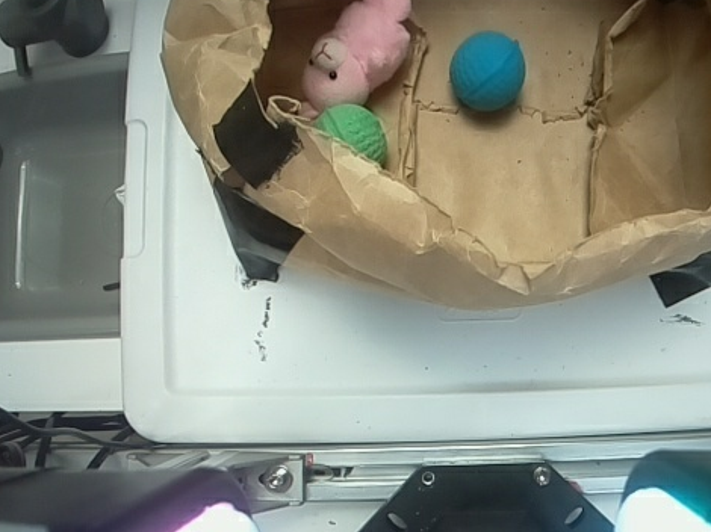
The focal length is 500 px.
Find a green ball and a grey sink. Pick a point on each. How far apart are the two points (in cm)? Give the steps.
Green ball: at (356, 129), depth: about 24.9 cm
Grey sink: at (35, 209), depth: about 35.0 cm
Difference across the image: about 25.3 cm
Depth difference = 35.0 - 24.9 = 10.1 cm
Distance = sqrt(difference across the image^2 + depth difference^2) = sqrt(25.3^2 + 10.1^2) = 27.2 cm
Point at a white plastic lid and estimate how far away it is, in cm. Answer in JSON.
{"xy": [459, 361], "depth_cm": 28.1}
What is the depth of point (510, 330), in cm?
28.0
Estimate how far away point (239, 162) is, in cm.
16.8
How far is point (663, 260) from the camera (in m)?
0.169
